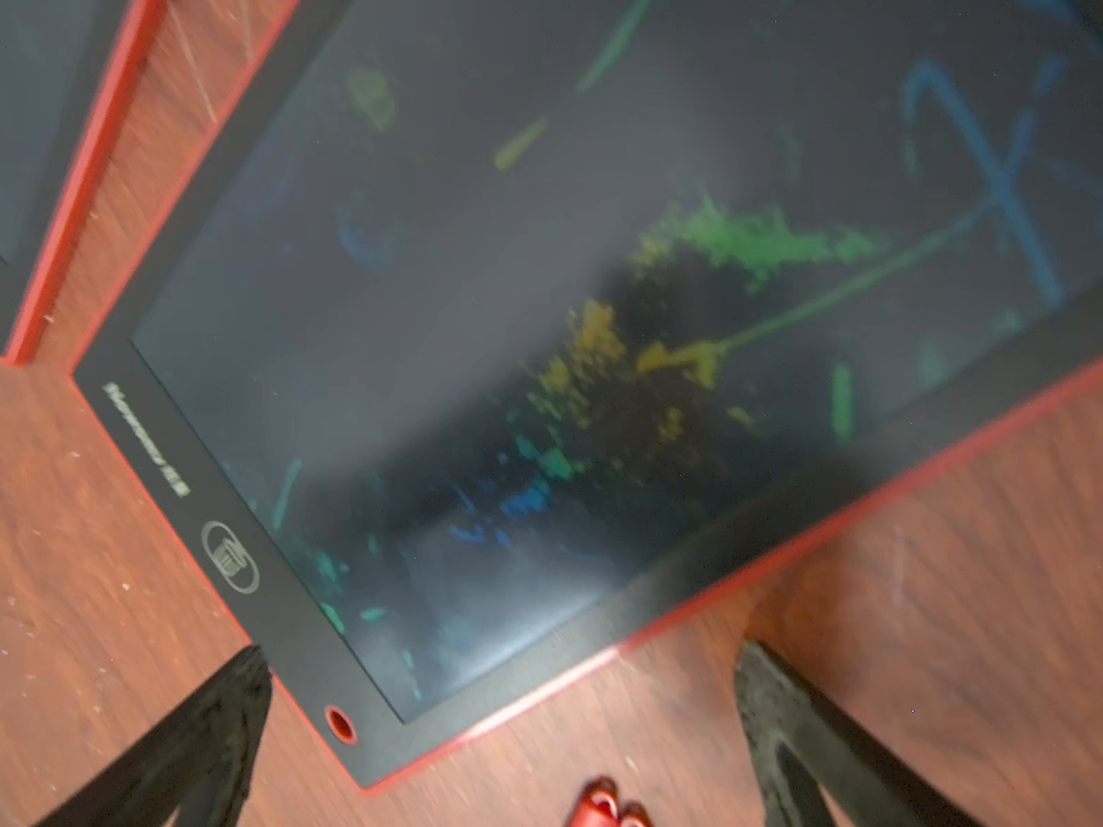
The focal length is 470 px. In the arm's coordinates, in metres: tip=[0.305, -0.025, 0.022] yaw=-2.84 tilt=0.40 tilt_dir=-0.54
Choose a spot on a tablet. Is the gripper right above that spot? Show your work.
Tablet: at (576, 289)
Going straight down, the gripper lands at: (524, 642)
Offset right in the image ≈ 0.009 m
Offset up in the image ≈ 0.073 m
Image right, in the arm's axes = (cos(yaw), sin(yaw)) = (cos(-2.84), sin(-2.84)) = (-0.955, -0.297)
Image up, in the arm's axes = (-sin(yaw), cos(yaw)) = (0.297, -0.955)
Move = offset right × image right + offset up × image up = 0.009 × (-0.955, -0.297) + 0.073 × (0.297, -0.955) = (0.013, -0.072) m
Goal = tip + move = (0.305, -0.025) + (0.013, -0.072) = (0.318, -0.097) m
Distance to move = √(0.013² + (-0.072)²) = 0.073 m
Lined up (within 0.02 m)? 0.073 ≥ 0.02, so no
